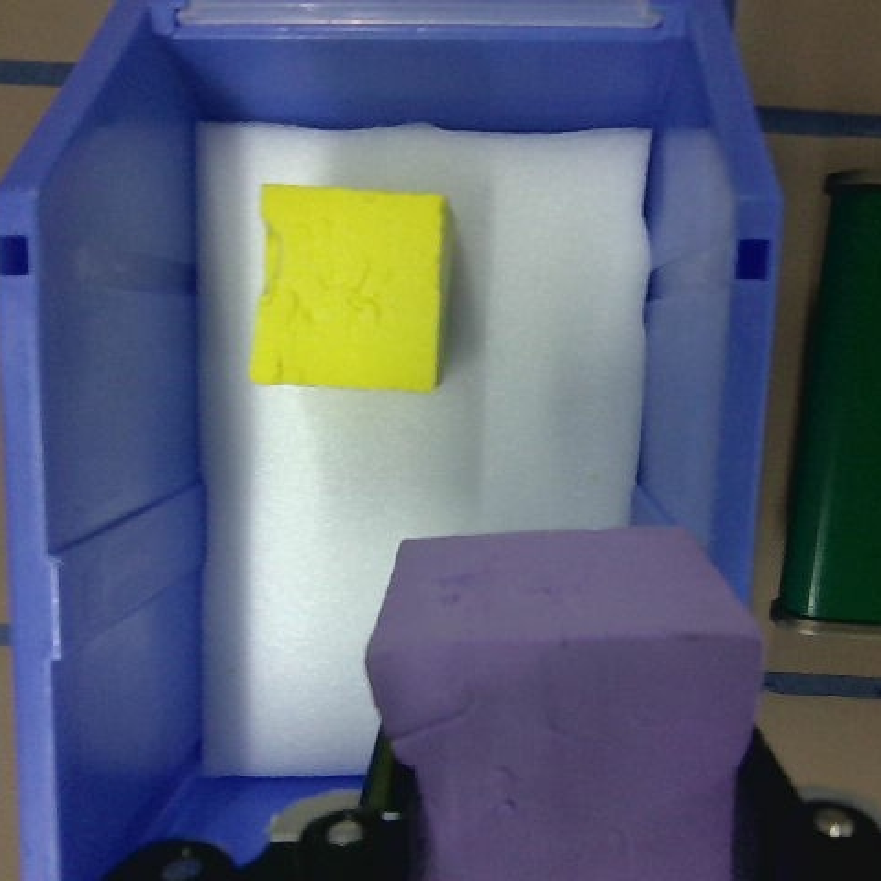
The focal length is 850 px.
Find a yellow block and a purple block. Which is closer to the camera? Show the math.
Yellow block: pixel (353, 301), depth ≈ 27.9 cm
Purple block: pixel (566, 678), depth ≈ 12.8 cm
Comparison: 12.8 < 27.9
Closer to the camera: purple block
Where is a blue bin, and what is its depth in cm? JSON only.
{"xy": [92, 210], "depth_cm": 24.8}
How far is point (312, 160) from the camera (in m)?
0.316
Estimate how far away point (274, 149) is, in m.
0.315
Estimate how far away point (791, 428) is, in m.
0.340
